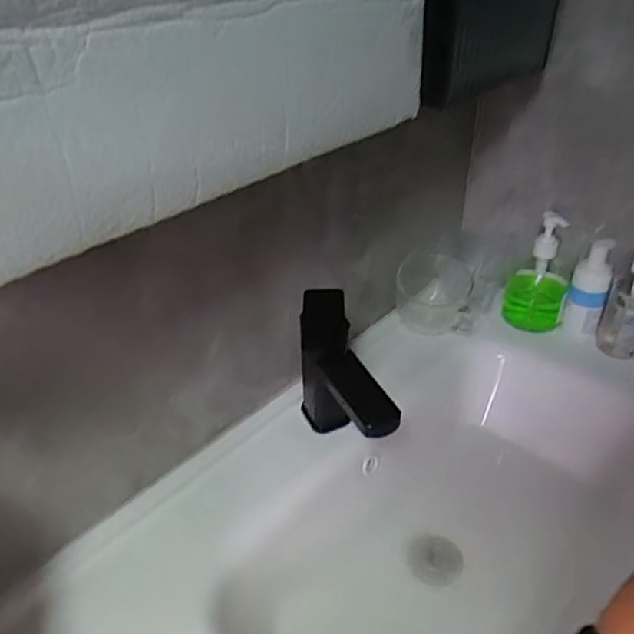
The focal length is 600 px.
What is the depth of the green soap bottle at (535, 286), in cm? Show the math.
Edges: (555, 212), (527, 331)
Real span ≈ 17.2 cm
Span in pixels = √((555 - 527)² + (331 - 212)²) = 122 px
Depth = focal length · real span / span in pixels = 600 · 17.2 / 122 = 84.6 cm
